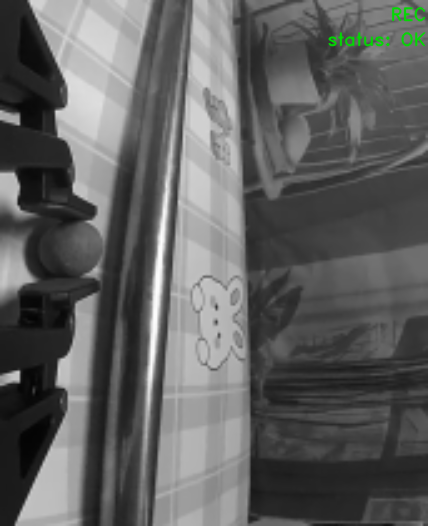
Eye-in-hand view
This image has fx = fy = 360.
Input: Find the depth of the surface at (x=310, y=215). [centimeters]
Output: 53.7
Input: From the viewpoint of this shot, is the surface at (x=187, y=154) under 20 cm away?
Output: No.
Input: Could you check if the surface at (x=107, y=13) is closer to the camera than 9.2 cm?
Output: No.
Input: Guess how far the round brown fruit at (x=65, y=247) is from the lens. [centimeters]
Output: 12.8
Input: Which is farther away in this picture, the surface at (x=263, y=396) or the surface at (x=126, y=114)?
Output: surface at (x=263, y=396)
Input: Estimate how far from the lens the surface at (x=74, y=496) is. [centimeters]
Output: 14.1
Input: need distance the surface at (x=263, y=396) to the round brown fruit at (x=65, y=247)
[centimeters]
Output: 45.7
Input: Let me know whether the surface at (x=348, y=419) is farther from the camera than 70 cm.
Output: No.
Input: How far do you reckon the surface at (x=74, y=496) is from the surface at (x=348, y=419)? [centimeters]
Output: 40.7
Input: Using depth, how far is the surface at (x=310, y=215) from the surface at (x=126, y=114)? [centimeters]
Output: 37.6
